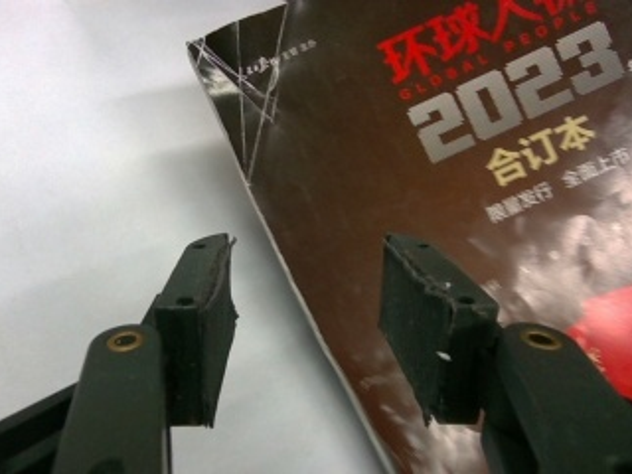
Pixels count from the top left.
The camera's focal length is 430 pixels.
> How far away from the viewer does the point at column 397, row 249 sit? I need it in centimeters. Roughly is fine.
10 cm.
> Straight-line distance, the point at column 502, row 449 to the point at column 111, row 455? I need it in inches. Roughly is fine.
2 in.
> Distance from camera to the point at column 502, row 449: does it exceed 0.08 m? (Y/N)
N.
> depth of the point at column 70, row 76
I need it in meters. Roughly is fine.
0.19 m.
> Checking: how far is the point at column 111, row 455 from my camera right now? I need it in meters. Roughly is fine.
0.05 m.
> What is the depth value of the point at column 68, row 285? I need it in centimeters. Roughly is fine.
14 cm.
